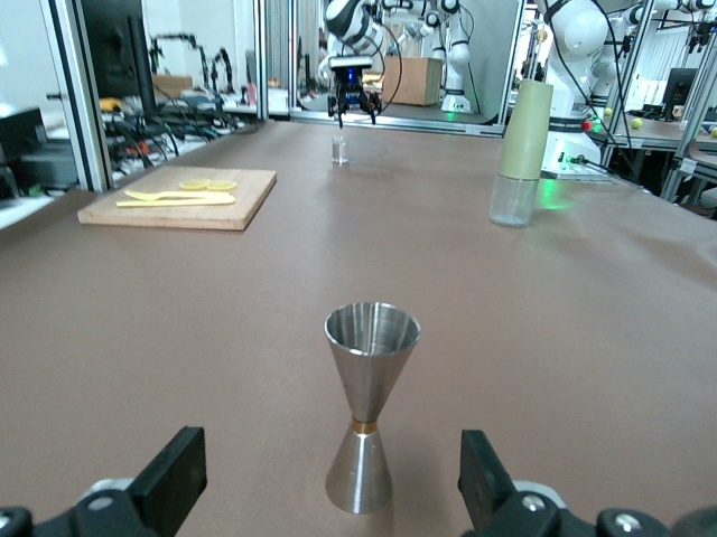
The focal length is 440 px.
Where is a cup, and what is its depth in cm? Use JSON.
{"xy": [340, 157], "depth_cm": 116.3}
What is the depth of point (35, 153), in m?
0.783
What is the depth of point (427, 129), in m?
2.429
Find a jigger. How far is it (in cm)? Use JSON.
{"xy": [372, 336], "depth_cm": 23.3}
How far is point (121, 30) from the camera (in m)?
1.297
